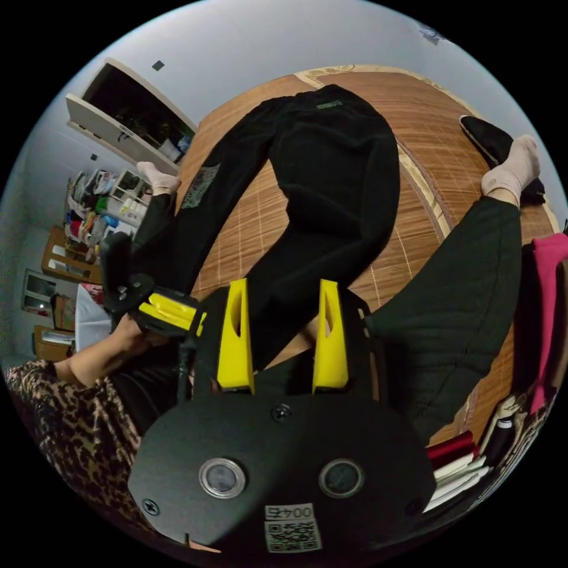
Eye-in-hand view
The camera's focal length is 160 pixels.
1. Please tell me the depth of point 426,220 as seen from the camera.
Roughly 21.8 centimetres.
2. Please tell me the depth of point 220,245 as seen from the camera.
Roughly 39.2 centimetres.
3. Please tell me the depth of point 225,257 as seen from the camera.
Roughly 37.7 centimetres.
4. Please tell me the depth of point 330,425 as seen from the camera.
Roughly 4.1 centimetres.
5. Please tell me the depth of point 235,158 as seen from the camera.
Roughly 41.7 centimetres.
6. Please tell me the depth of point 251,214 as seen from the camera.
Roughly 37.1 centimetres.
